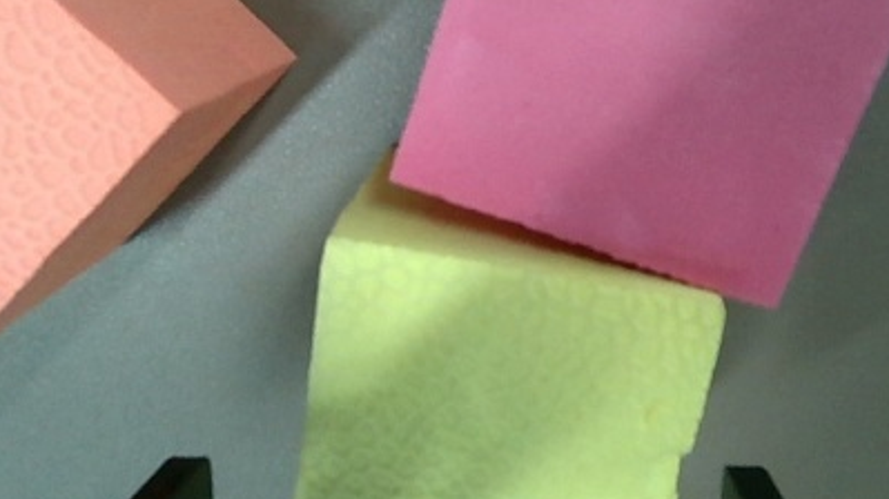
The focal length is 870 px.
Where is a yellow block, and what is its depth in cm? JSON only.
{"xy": [506, 397], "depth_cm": 12.8}
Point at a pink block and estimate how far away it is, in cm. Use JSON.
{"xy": [680, 5], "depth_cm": 11.6}
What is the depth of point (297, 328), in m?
0.19
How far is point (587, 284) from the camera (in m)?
0.12
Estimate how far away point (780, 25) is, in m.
0.12
